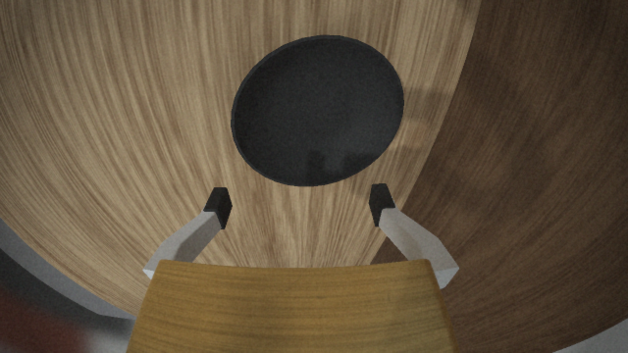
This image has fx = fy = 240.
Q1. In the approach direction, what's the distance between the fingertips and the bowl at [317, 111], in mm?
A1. It's 123 mm.

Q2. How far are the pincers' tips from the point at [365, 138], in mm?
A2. Looks like 144 mm.

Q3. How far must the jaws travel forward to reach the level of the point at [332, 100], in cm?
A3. Still 12.4 cm.

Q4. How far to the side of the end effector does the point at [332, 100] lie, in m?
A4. 0.029 m right, approximately.

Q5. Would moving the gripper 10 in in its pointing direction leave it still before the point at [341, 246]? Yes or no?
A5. no

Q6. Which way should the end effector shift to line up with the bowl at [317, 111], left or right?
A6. Right, judging by the image.

